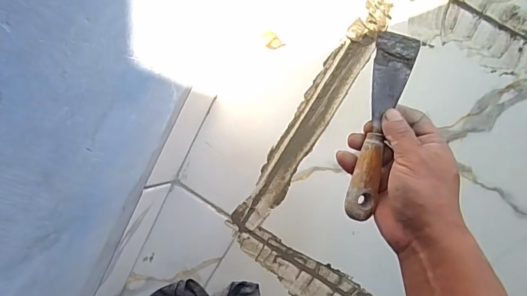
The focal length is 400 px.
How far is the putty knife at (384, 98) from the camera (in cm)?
36.7
